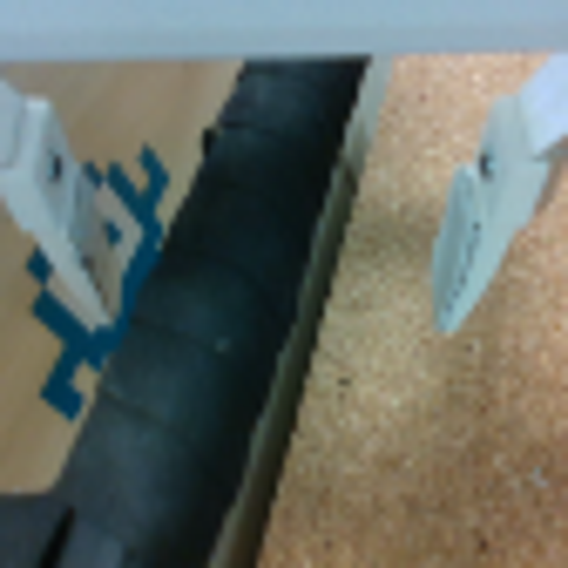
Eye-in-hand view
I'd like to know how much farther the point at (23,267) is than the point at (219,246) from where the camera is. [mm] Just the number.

44

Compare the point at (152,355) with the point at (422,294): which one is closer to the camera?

point at (152,355)

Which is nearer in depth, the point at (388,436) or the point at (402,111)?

point at (388,436)

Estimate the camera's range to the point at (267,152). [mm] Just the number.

154

